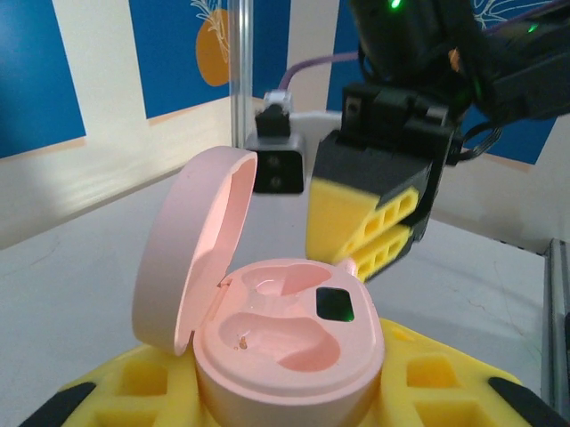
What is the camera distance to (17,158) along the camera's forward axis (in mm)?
523

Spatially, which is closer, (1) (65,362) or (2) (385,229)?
(2) (385,229)

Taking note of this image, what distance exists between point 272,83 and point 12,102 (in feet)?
1.706

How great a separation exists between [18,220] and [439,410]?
0.670m

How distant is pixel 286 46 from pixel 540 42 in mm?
644

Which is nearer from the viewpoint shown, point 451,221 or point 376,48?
point 376,48

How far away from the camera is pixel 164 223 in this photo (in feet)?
0.202

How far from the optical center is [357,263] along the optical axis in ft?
0.579

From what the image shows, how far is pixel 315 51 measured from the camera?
0.746 meters

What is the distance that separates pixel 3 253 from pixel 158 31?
0.459 metres

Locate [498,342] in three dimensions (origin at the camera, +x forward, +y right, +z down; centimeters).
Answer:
(43.3, 26.6, 16.3)

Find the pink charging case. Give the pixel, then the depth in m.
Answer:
(285,347), 0.071 m

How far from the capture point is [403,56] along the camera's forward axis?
0.766ft

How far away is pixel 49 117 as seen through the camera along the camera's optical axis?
1.779 feet

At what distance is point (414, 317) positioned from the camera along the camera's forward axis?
461 mm

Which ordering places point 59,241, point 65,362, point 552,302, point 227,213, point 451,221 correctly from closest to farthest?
point 227,213 → point 65,362 → point 552,302 → point 59,241 → point 451,221

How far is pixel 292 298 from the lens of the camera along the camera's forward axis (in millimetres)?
84

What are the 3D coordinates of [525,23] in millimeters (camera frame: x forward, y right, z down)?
(243, 168, -133)
